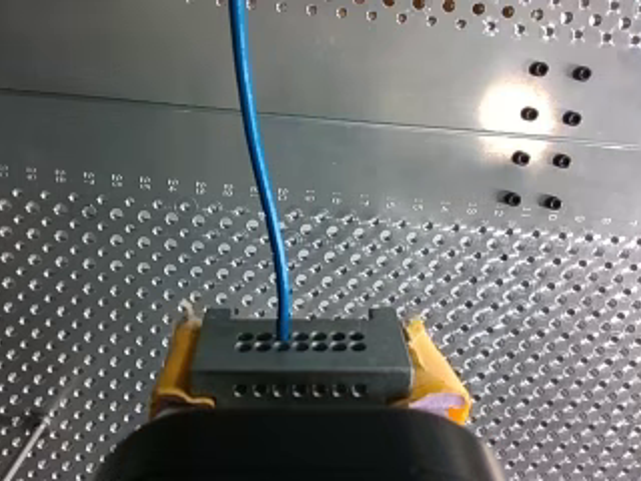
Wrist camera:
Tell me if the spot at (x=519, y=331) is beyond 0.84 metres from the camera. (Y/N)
N
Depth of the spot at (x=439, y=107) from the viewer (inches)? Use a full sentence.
In camera coordinates, the spot at (x=439, y=107) has a depth of 16.9 inches.
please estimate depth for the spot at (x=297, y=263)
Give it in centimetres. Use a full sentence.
From the viewpoint of this photo, the spot at (x=297, y=263) is 45.5 centimetres away.
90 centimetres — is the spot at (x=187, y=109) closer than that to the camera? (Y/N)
Y
